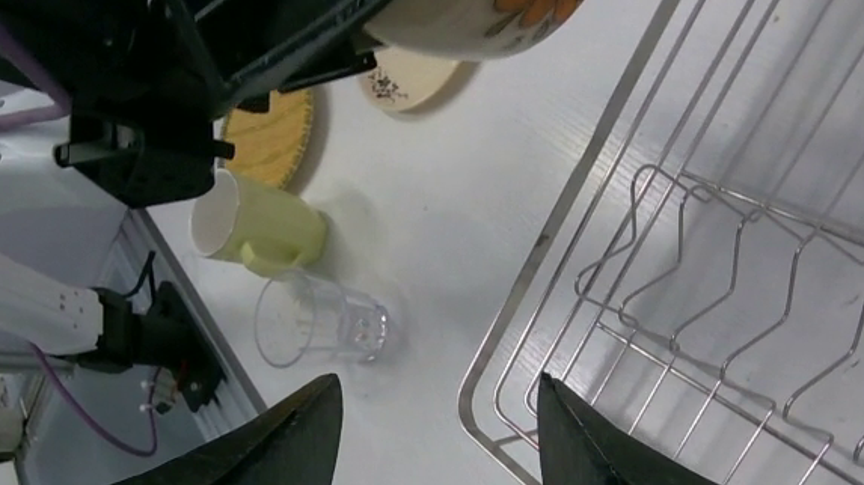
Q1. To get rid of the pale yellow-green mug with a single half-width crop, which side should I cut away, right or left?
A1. Left

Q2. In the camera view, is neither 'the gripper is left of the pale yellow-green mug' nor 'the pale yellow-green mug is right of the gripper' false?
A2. No

